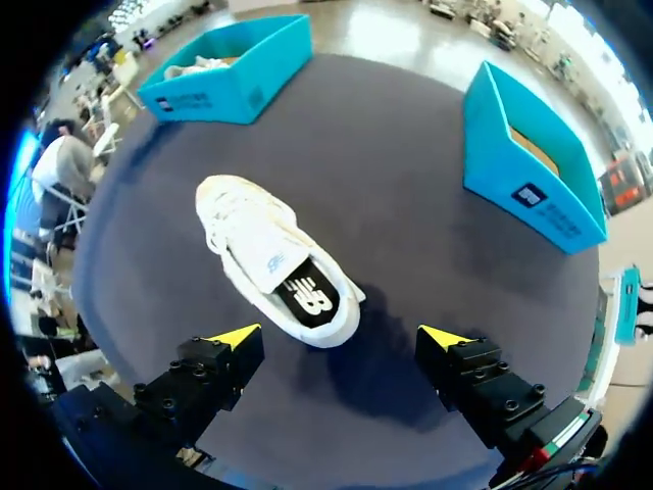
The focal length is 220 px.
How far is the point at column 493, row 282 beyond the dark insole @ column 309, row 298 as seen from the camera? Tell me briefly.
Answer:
I'd say 4.6 cm.
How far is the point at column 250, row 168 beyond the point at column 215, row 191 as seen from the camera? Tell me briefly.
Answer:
I'd say 10.2 cm.
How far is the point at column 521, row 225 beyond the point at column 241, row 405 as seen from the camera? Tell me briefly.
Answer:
I'd say 6.8 cm.
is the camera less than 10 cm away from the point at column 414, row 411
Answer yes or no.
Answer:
No
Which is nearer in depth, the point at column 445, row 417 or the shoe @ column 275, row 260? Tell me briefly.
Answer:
The shoe @ column 275, row 260, it seems.
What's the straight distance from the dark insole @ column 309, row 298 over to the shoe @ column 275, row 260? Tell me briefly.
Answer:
It's about 6.6 cm.
